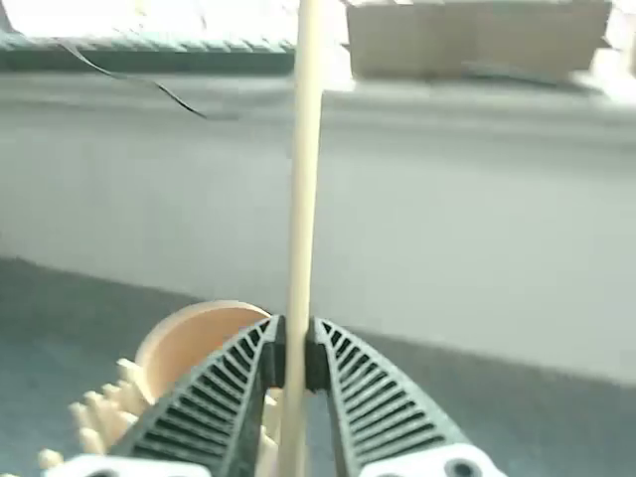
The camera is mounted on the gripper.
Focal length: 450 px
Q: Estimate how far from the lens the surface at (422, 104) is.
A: 34 centimetres.
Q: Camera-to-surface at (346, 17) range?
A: 34 centimetres.
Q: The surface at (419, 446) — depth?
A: 8 centimetres.
